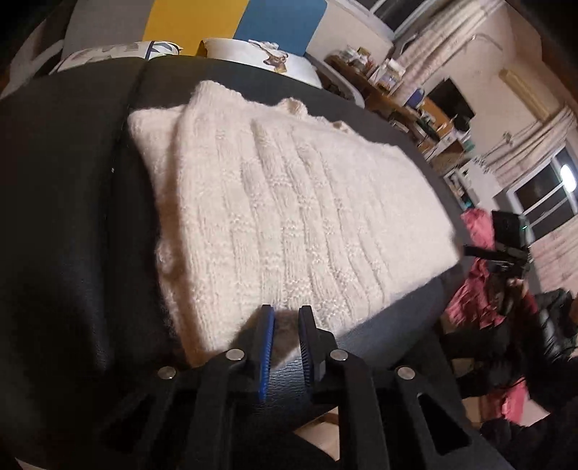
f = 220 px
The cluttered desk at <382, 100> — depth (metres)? 0.928 metres
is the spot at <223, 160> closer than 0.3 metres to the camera Yes
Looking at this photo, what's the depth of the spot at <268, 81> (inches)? 12.5 inches
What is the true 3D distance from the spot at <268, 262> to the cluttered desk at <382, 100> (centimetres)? 128.6 centimetres
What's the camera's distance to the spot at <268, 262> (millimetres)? 125 millimetres
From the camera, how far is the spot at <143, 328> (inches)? 4.0 inches
